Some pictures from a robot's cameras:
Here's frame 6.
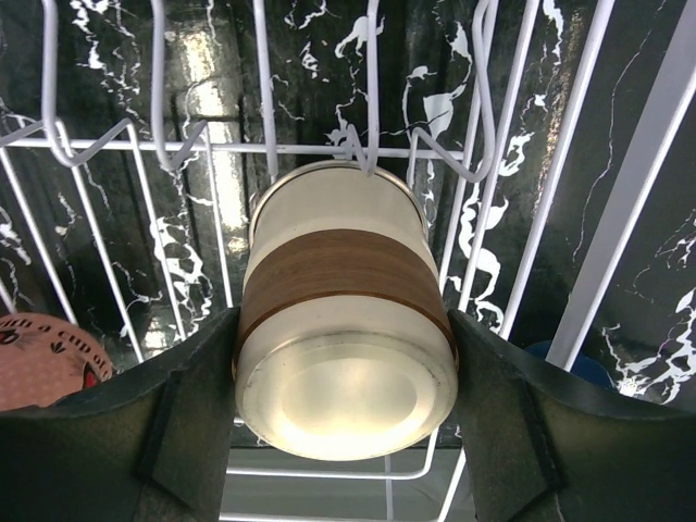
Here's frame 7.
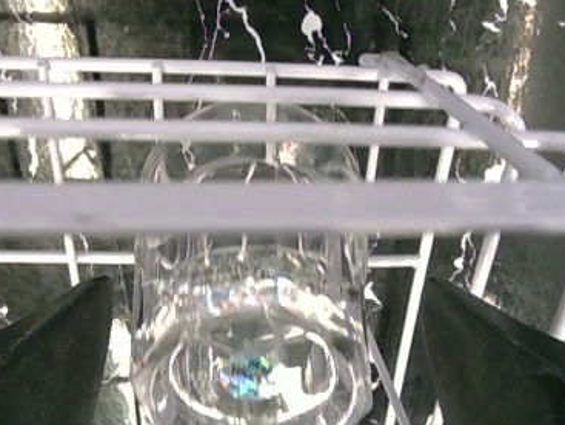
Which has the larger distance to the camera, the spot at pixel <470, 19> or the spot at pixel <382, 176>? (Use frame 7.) the spot at pixel <382, 176>
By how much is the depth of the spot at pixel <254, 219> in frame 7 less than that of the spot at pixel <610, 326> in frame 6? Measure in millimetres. 192 millimeters
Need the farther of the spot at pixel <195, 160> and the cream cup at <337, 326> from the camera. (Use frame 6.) the spot at pixel <195, 160>
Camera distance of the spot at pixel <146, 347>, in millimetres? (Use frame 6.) 280 millimeters
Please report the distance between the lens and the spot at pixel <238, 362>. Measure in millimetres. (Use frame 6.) 118 millimeters
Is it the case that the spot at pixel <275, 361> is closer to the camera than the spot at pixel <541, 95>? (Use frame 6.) yes
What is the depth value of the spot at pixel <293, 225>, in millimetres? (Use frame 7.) 72 millimeters
